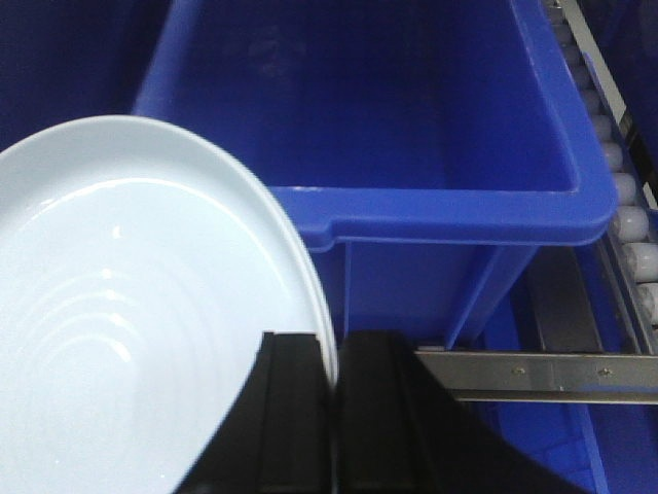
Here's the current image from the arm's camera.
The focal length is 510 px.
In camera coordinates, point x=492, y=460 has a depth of 7.0 centimeters.
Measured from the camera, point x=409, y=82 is 51.8 centimeters away.
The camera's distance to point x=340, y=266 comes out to 24.6 centimeters.
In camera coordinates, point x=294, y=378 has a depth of 9.3 centimeters.
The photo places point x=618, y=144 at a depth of 48.0 centimeters.
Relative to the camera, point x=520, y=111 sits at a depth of 27.4 centimeters.
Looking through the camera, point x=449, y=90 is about 44.3 centimeters away.
